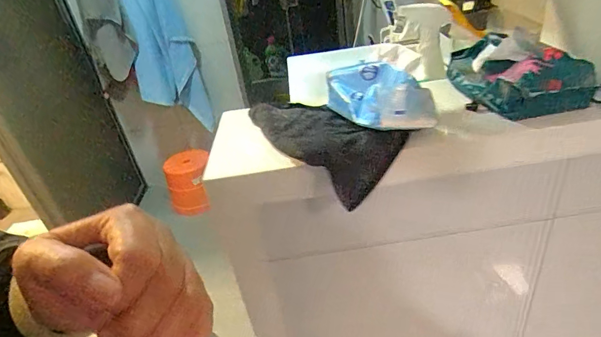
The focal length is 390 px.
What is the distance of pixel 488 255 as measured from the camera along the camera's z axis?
63.5 cm

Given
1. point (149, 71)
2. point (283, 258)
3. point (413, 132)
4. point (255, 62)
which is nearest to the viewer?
point (413, 132)

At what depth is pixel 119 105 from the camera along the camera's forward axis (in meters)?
2.143

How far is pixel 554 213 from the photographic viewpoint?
572 millimetres

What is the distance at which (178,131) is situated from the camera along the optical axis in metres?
2.225

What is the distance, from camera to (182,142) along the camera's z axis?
2265mm

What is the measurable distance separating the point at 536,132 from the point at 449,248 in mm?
228

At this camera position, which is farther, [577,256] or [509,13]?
[509,13]

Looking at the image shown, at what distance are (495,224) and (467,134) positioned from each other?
16.8cm

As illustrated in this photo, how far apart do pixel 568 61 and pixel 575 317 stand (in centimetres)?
50.5

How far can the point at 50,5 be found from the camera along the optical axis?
1883 mm

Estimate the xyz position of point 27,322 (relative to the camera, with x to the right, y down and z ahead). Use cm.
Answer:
(-17.7, 10.1, 26.1)

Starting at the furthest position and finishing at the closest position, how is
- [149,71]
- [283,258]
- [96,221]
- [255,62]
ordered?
[255,62]
[149,71]
[283,258]
[96,221]

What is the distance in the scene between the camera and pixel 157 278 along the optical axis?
215 mm

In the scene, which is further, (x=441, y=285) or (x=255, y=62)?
(x=255, y=62)

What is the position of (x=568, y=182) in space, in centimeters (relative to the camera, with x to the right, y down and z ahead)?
(38.5, 2.0, 54.6)

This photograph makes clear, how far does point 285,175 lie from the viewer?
0.509 meters

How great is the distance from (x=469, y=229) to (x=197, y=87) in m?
1.740

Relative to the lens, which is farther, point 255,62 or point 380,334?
point 255,62

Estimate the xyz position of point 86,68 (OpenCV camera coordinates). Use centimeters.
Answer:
(-102.5, -48.0, 198.5)

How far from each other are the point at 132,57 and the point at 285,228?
1.686m

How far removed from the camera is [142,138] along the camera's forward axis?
89.27 inches

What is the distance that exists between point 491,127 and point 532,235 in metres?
0.219
